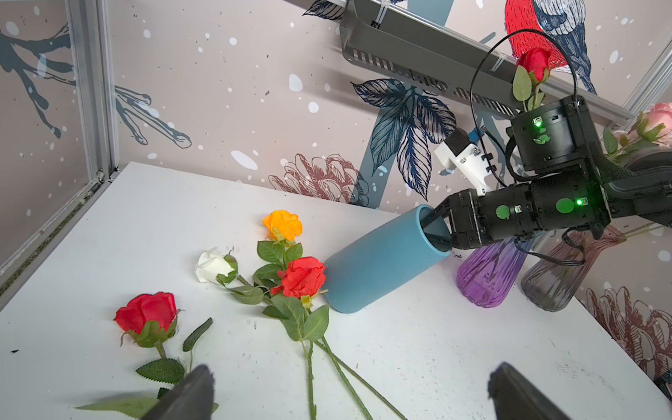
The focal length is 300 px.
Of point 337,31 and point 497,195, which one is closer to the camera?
point 497,195

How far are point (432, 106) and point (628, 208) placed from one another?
513 millimetres

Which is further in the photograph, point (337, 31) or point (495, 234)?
point (337, 31)

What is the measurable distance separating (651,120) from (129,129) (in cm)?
98.8

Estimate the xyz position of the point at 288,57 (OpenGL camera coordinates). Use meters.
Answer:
(-0.095, 0.292, -0.613)

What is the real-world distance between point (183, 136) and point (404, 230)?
527 millimetres

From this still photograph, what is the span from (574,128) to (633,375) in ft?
2.10

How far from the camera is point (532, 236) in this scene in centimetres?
32.7

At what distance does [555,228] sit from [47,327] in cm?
58.6

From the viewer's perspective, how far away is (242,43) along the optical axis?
587 mm

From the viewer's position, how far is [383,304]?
549 mm

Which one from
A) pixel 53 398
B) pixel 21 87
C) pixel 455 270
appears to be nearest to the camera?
pixel 53 398

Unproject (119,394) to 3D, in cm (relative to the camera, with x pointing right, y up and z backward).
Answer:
(-23.1, -18.5, -33.3)

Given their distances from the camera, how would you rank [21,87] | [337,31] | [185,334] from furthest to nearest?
1. [337,31]
2. [21,87]
3. [185,334]

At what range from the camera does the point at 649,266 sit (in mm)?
673

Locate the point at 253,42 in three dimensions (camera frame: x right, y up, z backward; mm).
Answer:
(-160, 306, -588)

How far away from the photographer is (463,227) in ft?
1.16

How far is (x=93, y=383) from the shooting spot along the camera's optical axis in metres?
0.34

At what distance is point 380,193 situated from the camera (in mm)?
815

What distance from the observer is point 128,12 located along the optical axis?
1.758 ft

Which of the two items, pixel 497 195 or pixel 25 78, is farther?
pixel 25 78

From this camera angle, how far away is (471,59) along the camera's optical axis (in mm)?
602

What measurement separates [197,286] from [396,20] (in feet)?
1.81
